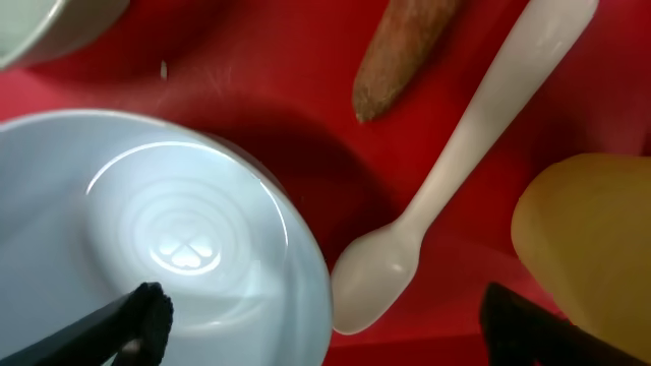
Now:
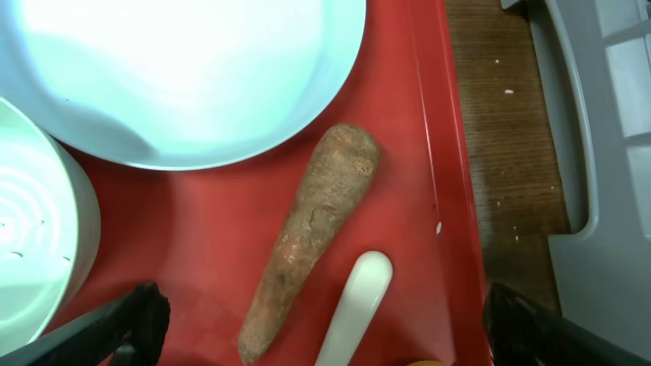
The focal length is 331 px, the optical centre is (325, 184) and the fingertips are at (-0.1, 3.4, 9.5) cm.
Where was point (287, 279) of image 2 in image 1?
out of view
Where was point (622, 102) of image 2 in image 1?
out of view
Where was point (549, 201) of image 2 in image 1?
out of view
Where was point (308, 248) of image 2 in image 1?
out of view
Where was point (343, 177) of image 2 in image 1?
out of view
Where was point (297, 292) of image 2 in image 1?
[451, 12]
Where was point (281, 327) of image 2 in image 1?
[420, 65]
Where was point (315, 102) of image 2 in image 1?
out of view
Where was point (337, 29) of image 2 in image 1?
out of view
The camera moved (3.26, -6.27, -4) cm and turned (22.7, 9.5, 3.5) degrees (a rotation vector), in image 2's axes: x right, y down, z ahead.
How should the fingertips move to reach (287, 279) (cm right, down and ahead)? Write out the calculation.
In image 1: out of view, so can't triangulate
Depth: about 15.5 cm
Right of the camera = (x - centre x) * depth / focal length = (287 - 325) * 15.5 / 331 = -1.8 cm
Down from the camera = (y - centre y) * depth / focal length = (279 - 184) * 15.5 / 331 = 4.4 cm
Offset = (right, down, depth) - fingertips = (-1.8, 4.4, 15.5) - (-0.1, 3.4, 9.5) = (-1.7, 1.0, 6.0) cm
Would the fingertips close on that exact spot? no
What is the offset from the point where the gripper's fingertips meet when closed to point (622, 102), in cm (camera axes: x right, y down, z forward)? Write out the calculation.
In image 1: out of view, so can't triangulate
Depth: about 16.5 cm
Right of the camera: about 15.0 cm
Down from the camera: about -4.1 cm
Offset = (right, down, depth) - fingertips = (15.0, -4.1, 16.5) - (-0.1, 3.4, 9.5) = (15.1, -7.5, 7.0) cm
Would the fingertips close on that exact spot? no
